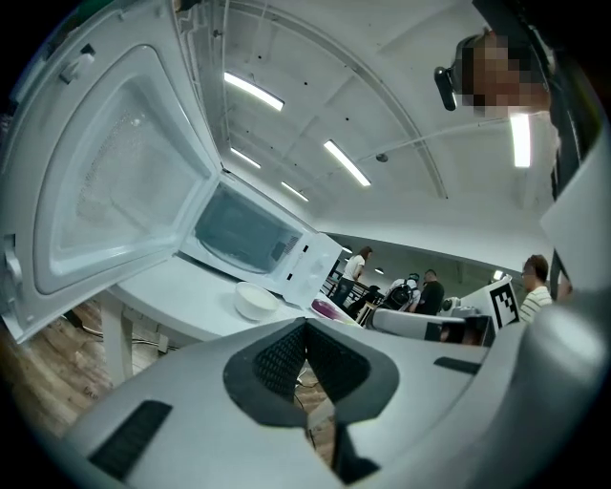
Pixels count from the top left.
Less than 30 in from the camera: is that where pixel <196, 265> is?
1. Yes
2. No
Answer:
1
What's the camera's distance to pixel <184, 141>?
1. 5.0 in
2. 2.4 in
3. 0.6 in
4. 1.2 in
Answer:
1
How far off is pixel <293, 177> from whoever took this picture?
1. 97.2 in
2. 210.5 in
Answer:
2
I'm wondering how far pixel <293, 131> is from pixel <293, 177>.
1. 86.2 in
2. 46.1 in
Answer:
1
